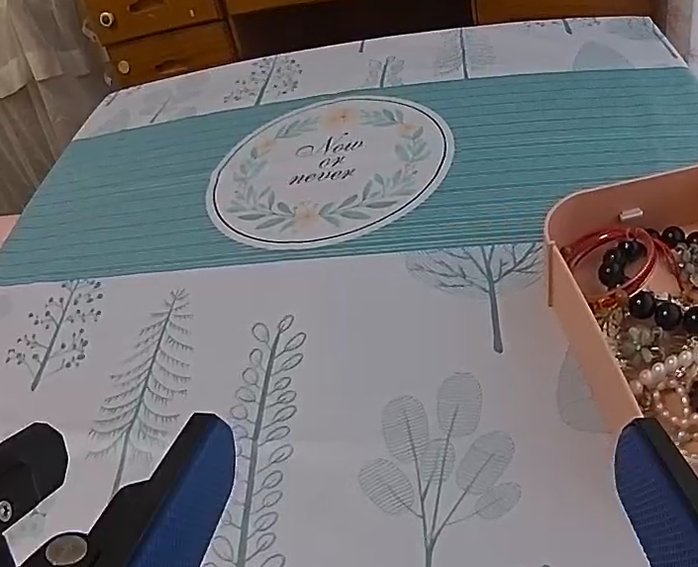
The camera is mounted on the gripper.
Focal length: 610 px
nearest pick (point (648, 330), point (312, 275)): point (648, 330)
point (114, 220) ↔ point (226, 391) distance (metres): 0.24
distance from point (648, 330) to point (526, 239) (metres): 0.11
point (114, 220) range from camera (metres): 0.51
